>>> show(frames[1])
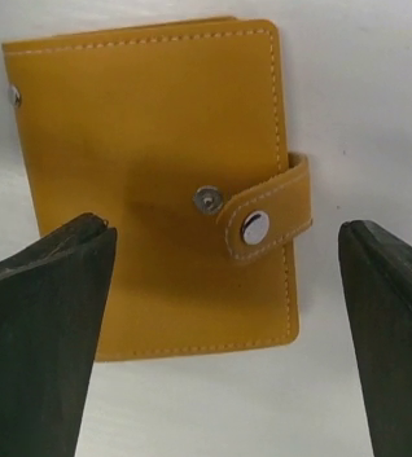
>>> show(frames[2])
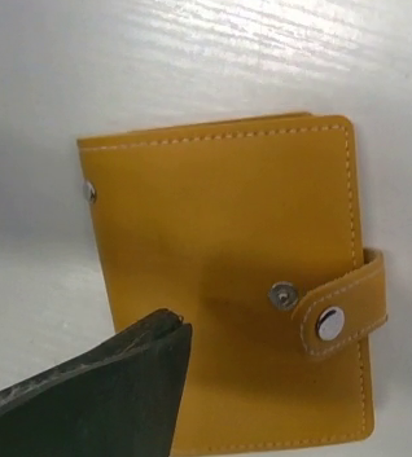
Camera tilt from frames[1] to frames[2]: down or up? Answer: up
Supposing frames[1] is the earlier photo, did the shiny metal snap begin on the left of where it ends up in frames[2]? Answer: yes
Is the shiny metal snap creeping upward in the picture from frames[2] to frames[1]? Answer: yes
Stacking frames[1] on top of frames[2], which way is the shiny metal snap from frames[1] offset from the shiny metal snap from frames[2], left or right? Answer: left
